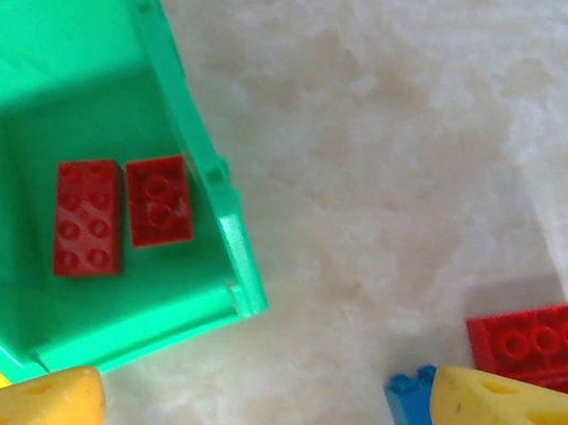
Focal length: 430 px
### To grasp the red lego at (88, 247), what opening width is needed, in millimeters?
Around 34 millimeters.

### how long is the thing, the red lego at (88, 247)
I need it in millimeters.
Around 63 millimeters.

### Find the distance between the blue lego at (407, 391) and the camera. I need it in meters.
Around 0.203 meters.

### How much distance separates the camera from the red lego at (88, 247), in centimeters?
Around 22.5 centimeters.

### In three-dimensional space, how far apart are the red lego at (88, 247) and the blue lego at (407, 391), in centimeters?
Around 17.7 centimeters.

